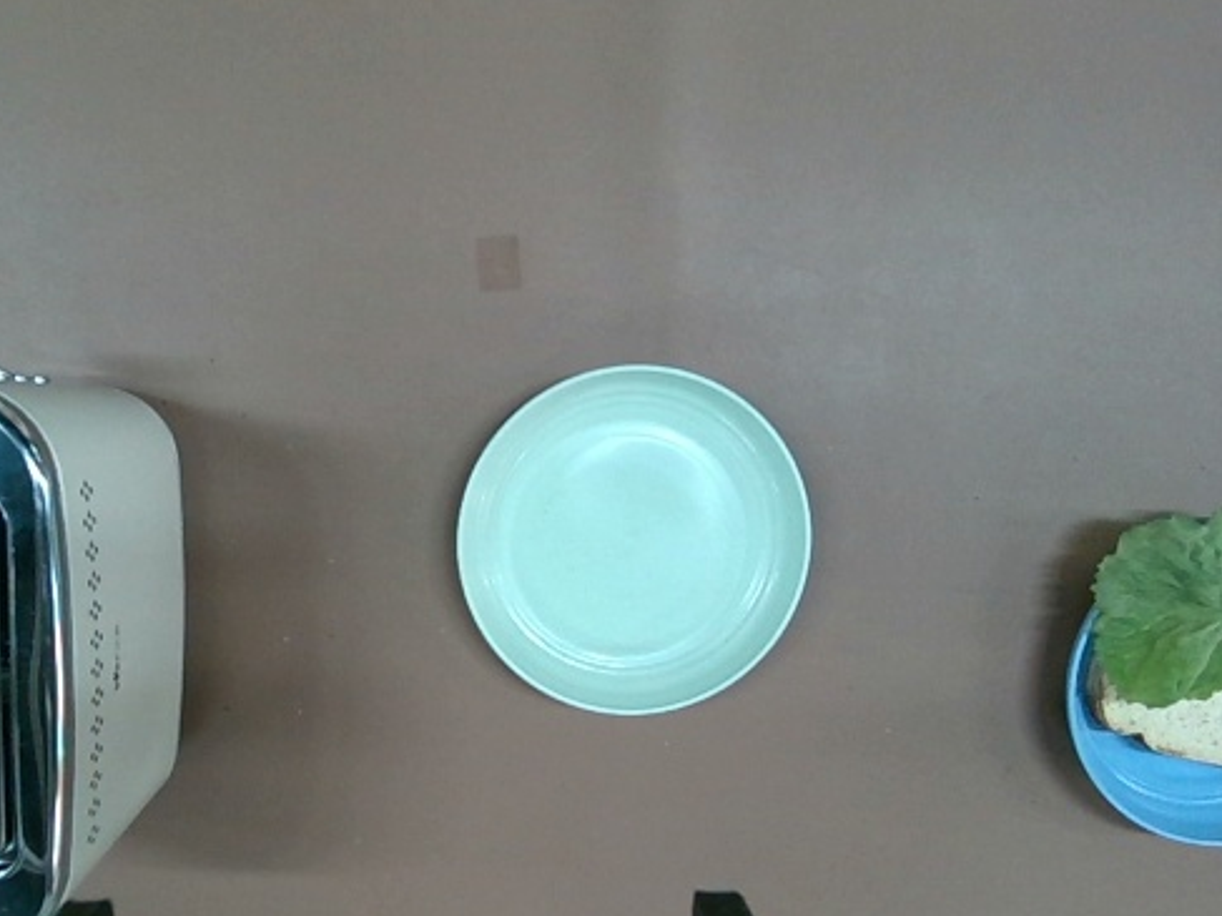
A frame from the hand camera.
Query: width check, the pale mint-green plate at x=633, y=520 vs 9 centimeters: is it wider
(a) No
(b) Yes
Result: b
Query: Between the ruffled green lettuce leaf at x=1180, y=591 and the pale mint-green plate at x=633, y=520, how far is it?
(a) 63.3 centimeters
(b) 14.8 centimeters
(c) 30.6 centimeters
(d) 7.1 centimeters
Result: c
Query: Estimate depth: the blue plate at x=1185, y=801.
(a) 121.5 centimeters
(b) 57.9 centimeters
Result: b
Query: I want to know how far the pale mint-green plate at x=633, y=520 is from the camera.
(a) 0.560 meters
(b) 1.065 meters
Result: a
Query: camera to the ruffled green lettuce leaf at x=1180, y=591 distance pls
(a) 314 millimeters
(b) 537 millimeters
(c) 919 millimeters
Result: b
